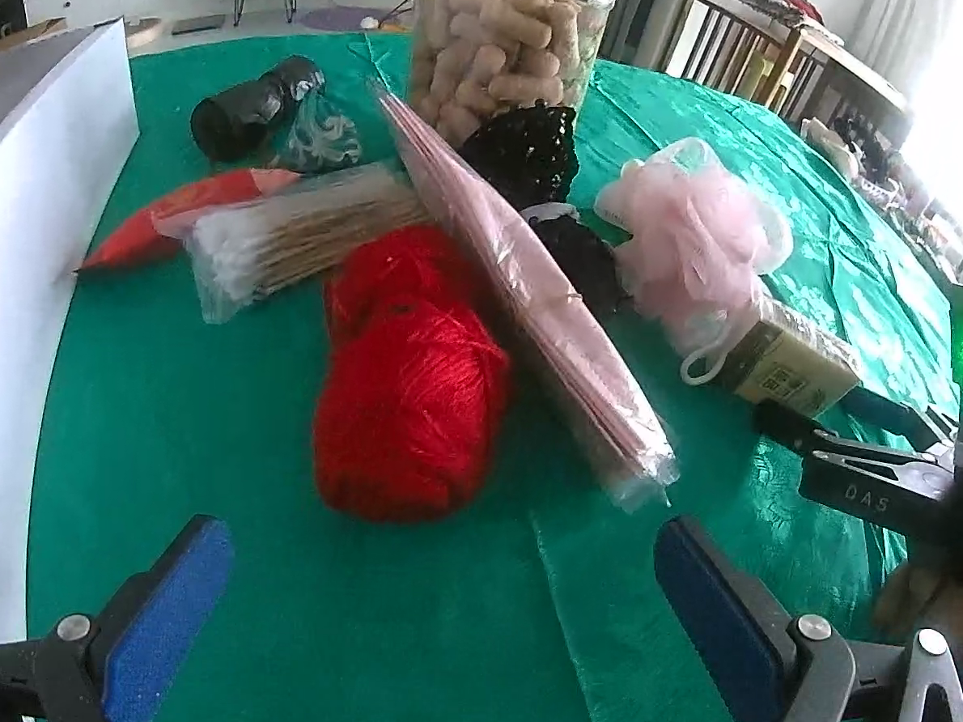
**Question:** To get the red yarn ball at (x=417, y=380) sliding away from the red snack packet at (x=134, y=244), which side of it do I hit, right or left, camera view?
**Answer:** Left

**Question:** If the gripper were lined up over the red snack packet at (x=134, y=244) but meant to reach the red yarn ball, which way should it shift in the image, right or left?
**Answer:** Right

